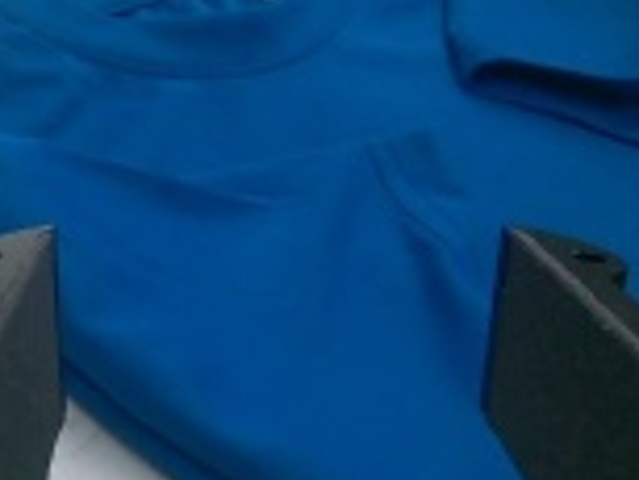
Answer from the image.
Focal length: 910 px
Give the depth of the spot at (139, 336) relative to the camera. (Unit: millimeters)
153 millimeters.
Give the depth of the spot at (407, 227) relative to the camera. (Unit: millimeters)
219 millimeters.
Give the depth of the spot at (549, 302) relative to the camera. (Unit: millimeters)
99 millimeters.
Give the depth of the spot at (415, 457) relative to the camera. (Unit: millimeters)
175 millimeters.
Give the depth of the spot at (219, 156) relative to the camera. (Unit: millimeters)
213 millimeters.
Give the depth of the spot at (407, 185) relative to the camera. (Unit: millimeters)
230 millimeters.
